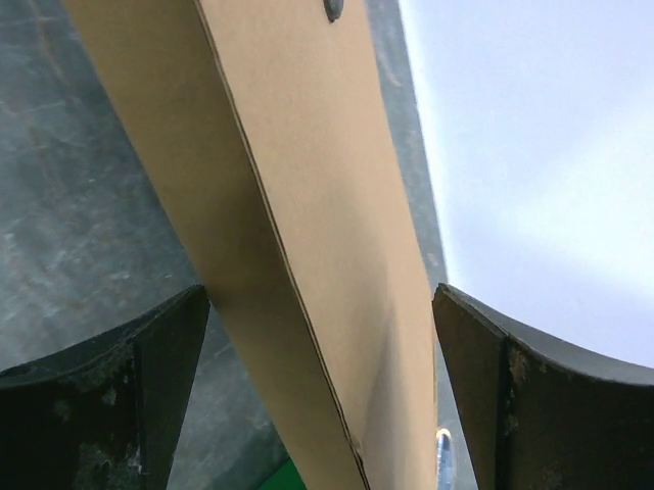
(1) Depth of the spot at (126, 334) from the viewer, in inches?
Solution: Approximately 3.8 in
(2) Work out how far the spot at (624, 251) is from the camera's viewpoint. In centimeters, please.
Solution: Approximately 56.3 cm
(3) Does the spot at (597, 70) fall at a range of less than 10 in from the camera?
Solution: No
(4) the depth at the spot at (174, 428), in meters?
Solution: Approximately 0.115 m
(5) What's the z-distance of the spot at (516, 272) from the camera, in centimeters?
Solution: Approximately 64.9 cm
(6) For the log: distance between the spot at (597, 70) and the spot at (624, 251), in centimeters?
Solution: Approximately 25.2 cm
